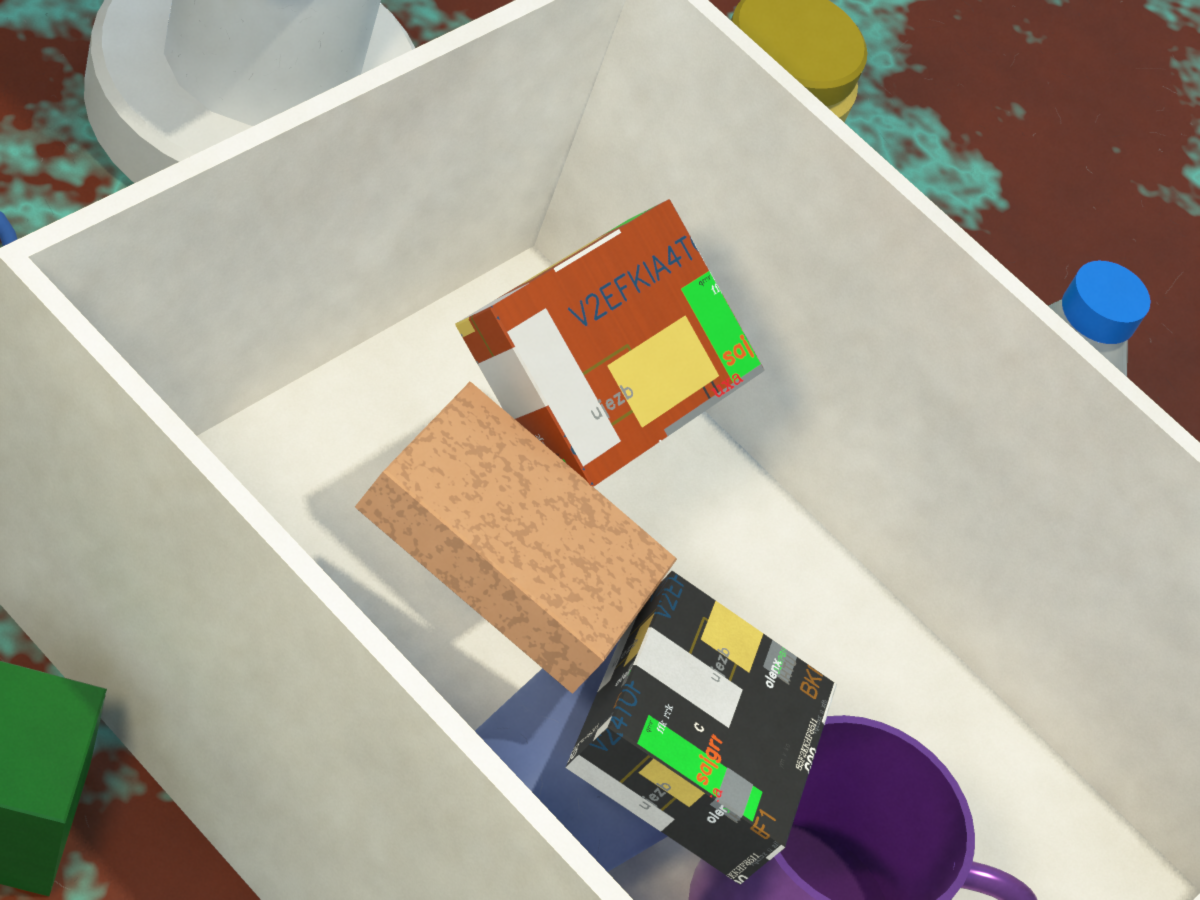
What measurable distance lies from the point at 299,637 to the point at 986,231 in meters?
0.513

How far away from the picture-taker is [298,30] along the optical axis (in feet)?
3.288

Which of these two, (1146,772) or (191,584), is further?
(1146,772)

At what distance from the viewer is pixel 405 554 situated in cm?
97.3

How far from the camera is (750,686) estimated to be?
838 millimetres

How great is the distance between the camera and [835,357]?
98.6 centimetres

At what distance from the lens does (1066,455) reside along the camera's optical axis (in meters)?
0.922

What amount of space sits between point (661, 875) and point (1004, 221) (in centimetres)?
40.7

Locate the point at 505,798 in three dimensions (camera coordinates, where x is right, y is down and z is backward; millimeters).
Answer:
(-27, 100, -725)

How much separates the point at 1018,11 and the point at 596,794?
0.585m

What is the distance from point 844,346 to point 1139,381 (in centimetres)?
22.0

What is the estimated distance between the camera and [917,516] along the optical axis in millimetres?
994

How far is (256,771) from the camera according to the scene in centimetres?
83.0

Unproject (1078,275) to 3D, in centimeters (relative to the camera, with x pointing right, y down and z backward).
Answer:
(17.9, -6.5, -94.8)

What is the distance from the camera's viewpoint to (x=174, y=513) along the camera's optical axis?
0.788 metres

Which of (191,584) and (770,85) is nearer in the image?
(191,584)

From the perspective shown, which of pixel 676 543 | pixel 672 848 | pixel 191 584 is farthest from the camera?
pixel 676 543
